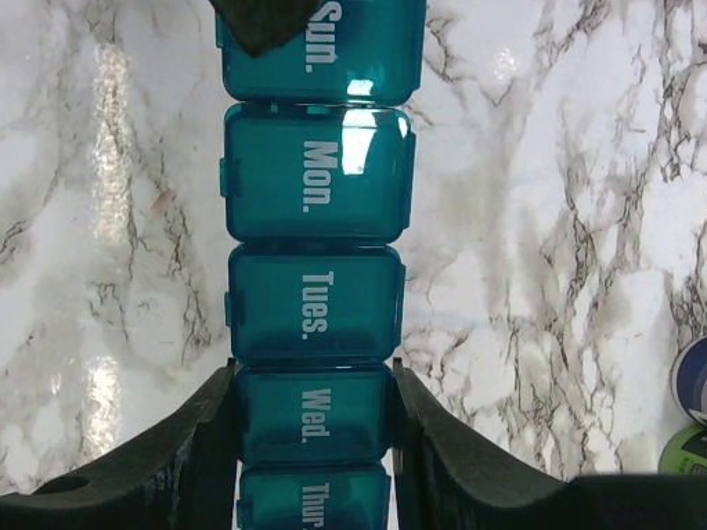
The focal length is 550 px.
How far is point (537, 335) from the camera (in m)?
0.284
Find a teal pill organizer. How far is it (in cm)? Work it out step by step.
Pixel: (318, 173)
Edge pixels: (220, 171), (411, 179)
Span in pixels = sqrt((411 - 220)^2 + (179 - 171)^2) = 191 px
Real span ≈ 4.0 cm
Distance = focal length * real span / span in pixels = 550 * 4.0 / 191 = 11.5 cm
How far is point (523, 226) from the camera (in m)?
0.279
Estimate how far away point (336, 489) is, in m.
0.140
